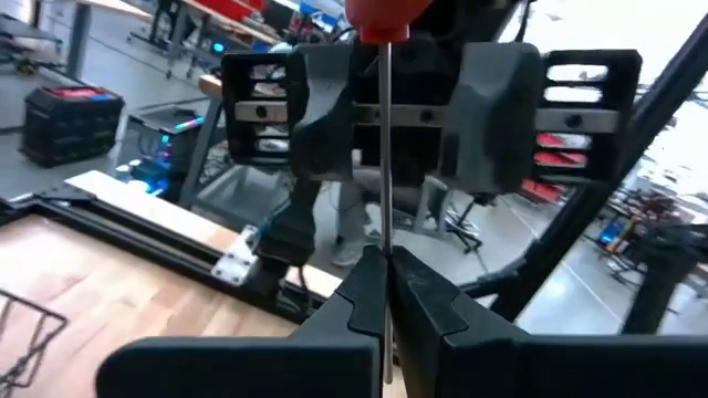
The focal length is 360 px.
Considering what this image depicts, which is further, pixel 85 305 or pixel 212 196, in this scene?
pixel 212 196

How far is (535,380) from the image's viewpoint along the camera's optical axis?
3.7 cm

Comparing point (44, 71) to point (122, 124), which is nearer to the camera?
point (122, 124)

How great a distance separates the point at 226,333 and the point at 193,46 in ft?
16.52

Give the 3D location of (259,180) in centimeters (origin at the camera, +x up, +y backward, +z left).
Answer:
(17.1, -286.3, 77.4)

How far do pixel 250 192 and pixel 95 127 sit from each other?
1.02 metres

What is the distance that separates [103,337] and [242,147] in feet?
1.28

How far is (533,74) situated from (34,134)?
260.3 centimetres

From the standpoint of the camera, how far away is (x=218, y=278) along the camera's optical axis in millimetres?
575

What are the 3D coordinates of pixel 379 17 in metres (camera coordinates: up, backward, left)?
(0.047, -0.091, -0.006)

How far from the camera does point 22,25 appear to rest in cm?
304.1

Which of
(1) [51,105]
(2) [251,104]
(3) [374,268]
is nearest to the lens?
(3) [374,268]

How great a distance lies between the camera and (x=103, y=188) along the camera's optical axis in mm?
659

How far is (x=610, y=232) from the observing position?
5055mm

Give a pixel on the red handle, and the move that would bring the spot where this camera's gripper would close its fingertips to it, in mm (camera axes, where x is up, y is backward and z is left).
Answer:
(383, 17), offset (66, 19, 3)

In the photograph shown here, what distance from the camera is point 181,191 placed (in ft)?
6.78

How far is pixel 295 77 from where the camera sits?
158mm

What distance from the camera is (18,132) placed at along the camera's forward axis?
2169 mm
